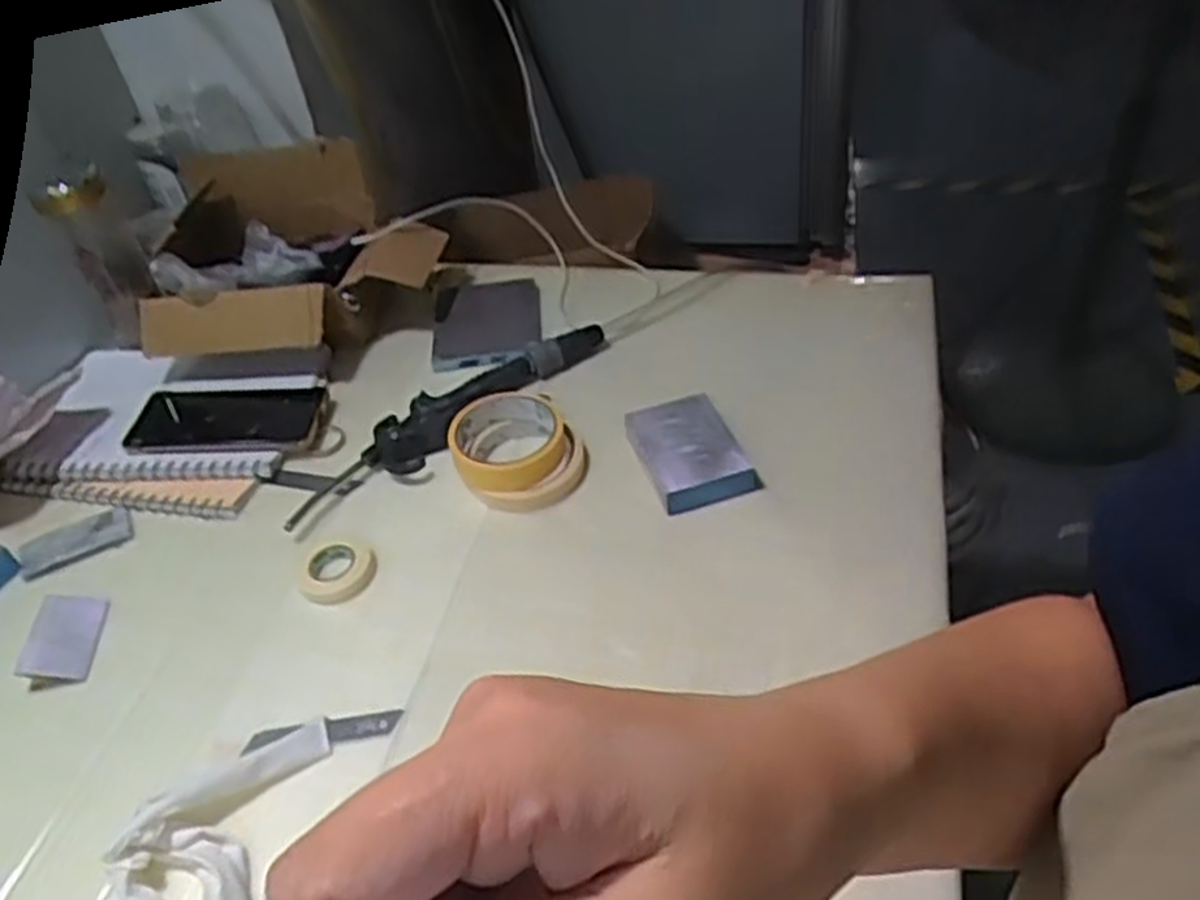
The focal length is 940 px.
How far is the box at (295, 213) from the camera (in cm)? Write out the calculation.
Endpoints: (164, 248), (446, 248)
Real size: about 25.9 cm
Apparent size = 446 - 164 = 282 px
Distance = focal length * real size / apparent size = 940 * 25.9 / 282 = 86.3 cm
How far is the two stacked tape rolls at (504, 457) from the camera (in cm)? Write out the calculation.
Endpoints: (449, 450), (586, 450)
Real size: about 10.6 cm
Apparent size = 586 - 449 = 137 px
Distance = focal length * real size / apparent size = 940 * 10.6 / 137 = 72.7 cm
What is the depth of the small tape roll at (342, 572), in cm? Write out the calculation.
Endpoints: (301, 572), (376, 571)
Real size: about 5.4 cm
Apparent size = sqrt((376 - 301)^2 + (572 - 571)^2) = 75 px
Distance = focal length * real size / apparent size = 940 * 5.4 / 75 = 67.7 cm
